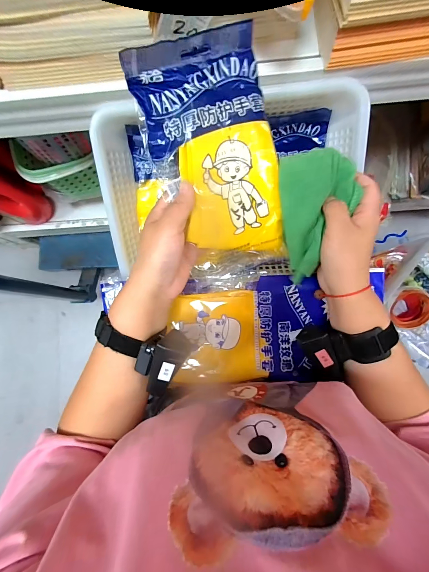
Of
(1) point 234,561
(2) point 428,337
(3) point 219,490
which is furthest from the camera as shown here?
(2) point 428,337

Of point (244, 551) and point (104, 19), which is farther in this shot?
point (104, 19)

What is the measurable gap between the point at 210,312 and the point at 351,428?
0.207 m

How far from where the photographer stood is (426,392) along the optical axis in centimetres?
29.9

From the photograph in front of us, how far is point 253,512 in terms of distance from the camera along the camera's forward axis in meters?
0.166

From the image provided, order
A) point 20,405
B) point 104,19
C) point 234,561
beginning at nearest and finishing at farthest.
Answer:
point 234,561 → point 104,19 → point 20,405

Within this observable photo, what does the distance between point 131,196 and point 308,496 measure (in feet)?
1.363

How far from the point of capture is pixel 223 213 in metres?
0.295

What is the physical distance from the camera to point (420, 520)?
154 mm

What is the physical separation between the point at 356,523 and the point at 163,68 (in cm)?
36.6

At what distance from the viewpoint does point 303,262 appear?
1.064 ft

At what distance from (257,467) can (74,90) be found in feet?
1.604

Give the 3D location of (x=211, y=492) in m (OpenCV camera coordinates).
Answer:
(-0.002, 0.135, 0.181)

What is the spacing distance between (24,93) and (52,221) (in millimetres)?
529

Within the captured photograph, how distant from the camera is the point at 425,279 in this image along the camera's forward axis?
26.80 inches

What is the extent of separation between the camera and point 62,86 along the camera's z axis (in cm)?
36.7

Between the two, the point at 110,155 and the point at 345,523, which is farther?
the point at 110,155

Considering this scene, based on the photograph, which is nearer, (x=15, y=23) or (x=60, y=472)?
(x=60, y=472)

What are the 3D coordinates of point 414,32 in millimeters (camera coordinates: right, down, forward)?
(207, -262, 285)

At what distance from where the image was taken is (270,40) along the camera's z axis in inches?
12.26

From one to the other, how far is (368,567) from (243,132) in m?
0.330

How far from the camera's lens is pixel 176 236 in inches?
10.62

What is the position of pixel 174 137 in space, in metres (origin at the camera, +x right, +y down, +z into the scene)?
(-0.039, -0.144, 0.268)
